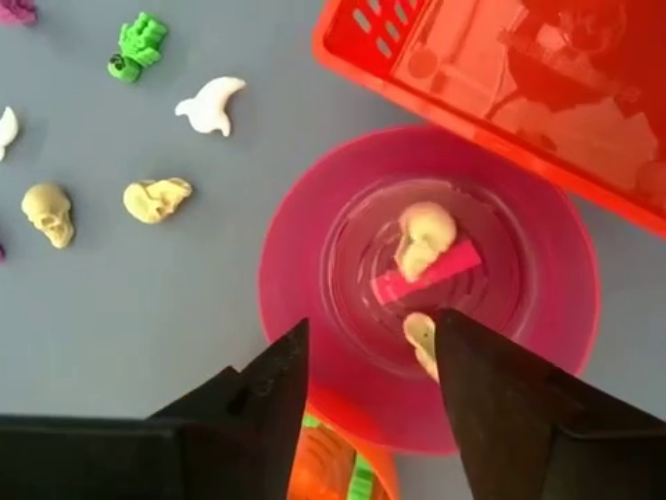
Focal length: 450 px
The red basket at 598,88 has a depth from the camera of 0.17 m.
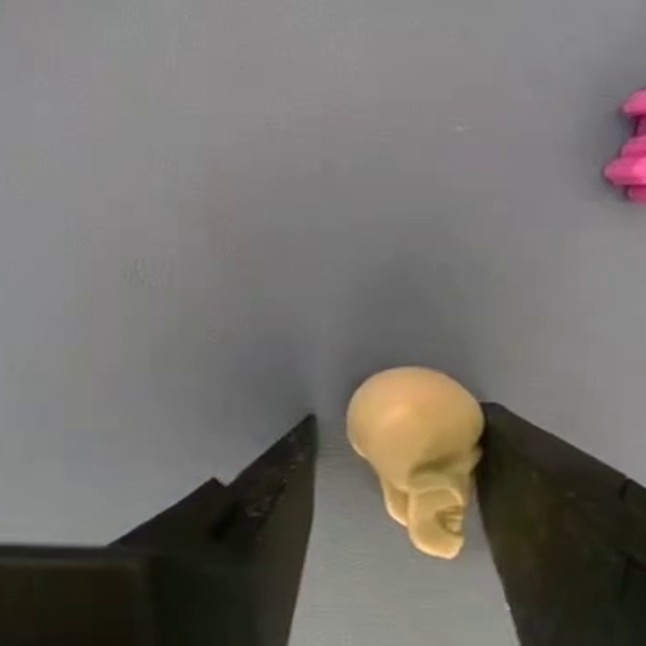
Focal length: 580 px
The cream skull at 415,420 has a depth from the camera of 0.09 m.
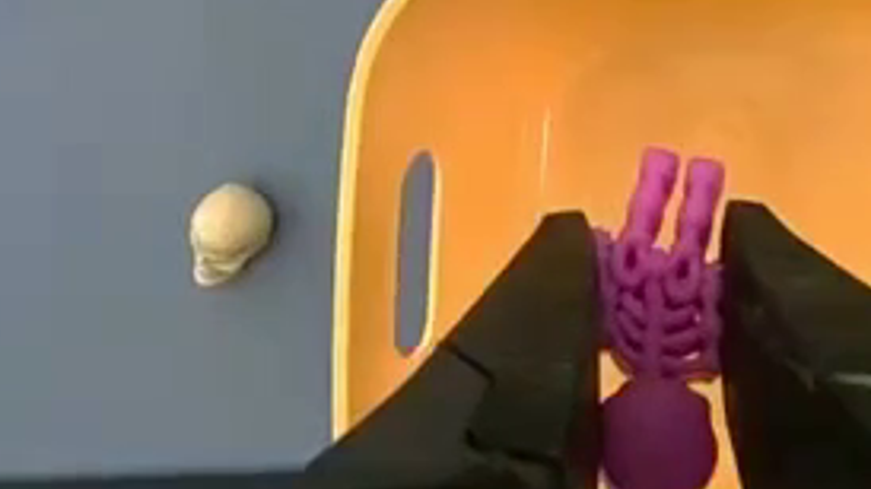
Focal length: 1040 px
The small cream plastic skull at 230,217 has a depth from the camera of 0.21 m.
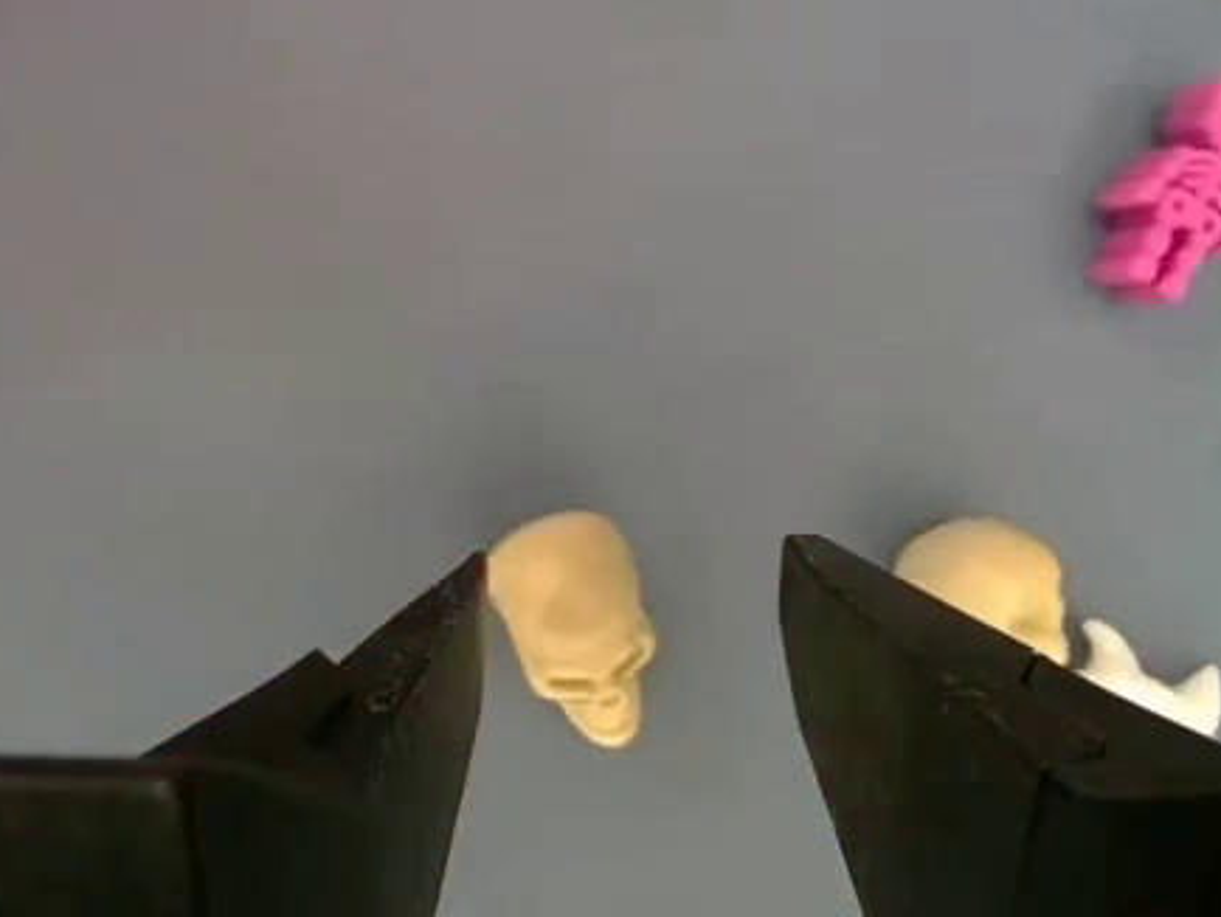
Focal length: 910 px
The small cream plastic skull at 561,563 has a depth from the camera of 0.12 m.
